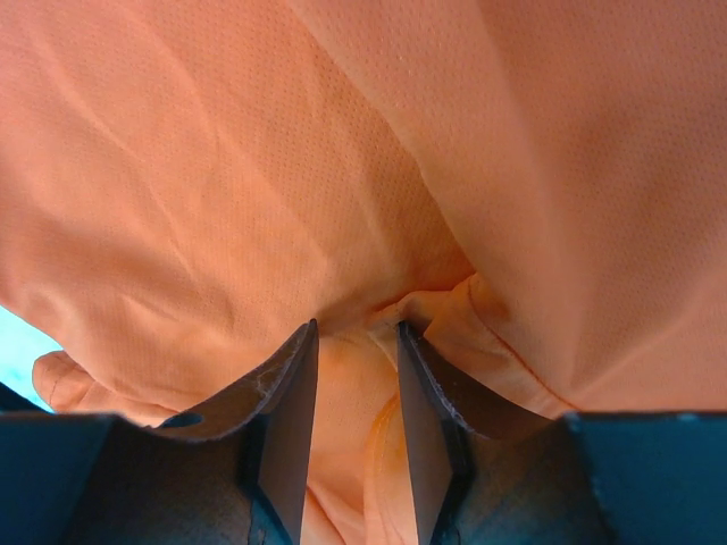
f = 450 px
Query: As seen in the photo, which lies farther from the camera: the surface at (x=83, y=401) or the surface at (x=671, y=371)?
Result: The surface at (x=83, y=401).
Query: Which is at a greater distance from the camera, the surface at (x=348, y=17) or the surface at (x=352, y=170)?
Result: The surface at (x=352, y=170).
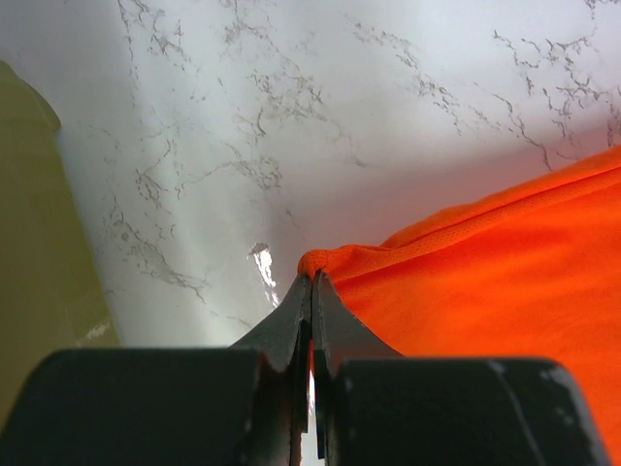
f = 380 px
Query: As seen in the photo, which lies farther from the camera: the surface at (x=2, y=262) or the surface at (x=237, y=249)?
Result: The surface at (x=237, y=249).
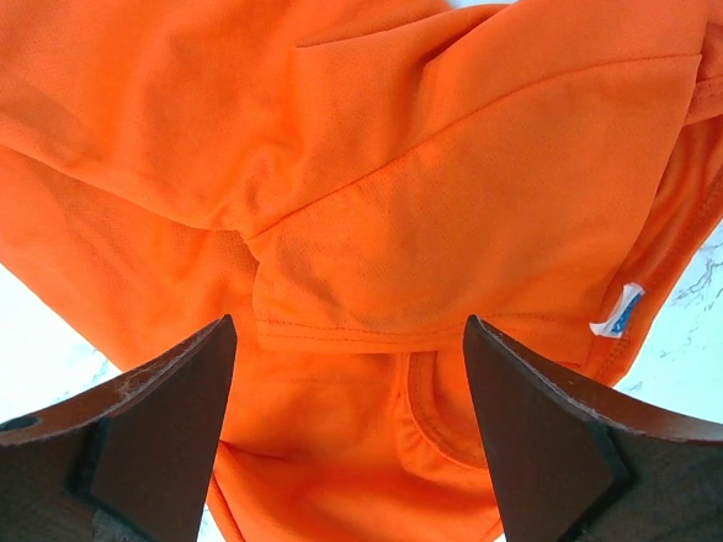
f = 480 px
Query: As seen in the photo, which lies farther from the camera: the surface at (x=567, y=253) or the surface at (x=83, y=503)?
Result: The surface at (x=567, y=253).
